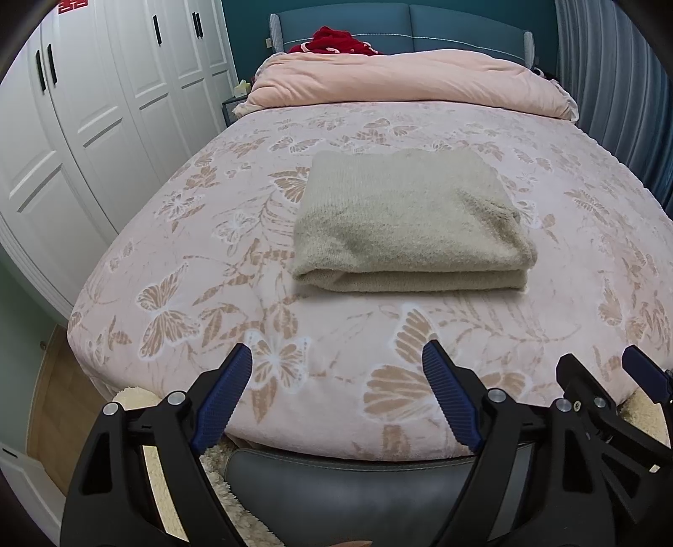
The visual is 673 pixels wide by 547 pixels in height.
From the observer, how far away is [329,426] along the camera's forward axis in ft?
0.616

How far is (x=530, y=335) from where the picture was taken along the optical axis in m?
0.201

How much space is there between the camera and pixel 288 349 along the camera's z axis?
0.227 meters

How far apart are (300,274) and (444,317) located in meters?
0.145

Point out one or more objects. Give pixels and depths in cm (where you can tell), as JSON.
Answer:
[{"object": "beige knit sweater", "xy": [404, 224], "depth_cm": 23.6}, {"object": "red cloth", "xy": [337, 43]}, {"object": "dark padded footboard", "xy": [345, 496], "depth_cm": 16.2}, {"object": "pink butterfly-print bed cover", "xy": [209, 260], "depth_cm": 31.6}, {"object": "rolled pink duvet", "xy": [408, 79], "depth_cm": 78.0}]

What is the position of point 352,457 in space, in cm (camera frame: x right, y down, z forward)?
(1.4, 16.0, 18.3)

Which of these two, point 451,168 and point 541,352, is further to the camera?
point 451,168

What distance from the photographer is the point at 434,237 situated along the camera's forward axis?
226mm

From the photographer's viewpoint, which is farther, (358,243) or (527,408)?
(358,243)

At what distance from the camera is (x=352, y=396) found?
19.7cm

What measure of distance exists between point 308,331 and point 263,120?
2.699 ft

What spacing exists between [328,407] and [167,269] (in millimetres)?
287

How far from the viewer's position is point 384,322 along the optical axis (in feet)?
0.772

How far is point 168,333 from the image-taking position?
0.243 m

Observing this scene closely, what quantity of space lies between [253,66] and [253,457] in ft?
7.819

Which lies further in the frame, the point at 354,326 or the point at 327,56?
the point at 327,56

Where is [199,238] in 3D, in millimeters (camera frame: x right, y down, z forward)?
(-206, -52, 350)

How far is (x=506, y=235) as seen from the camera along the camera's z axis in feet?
0.715
